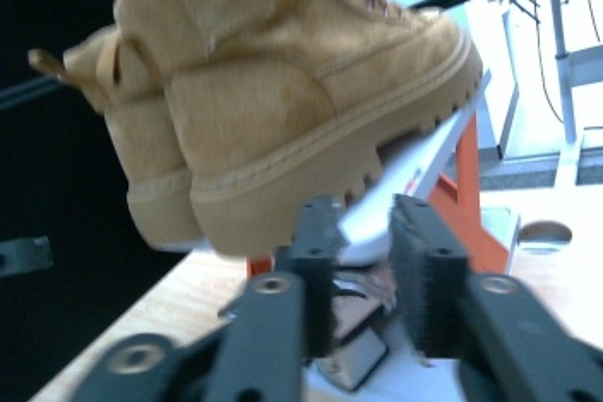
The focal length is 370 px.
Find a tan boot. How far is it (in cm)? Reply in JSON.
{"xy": [310, 79], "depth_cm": 20.4}
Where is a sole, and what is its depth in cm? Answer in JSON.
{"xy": [247, 201], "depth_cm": 20.9}
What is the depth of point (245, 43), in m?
0.198
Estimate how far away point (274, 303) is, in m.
0.065
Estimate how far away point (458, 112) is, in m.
0.247
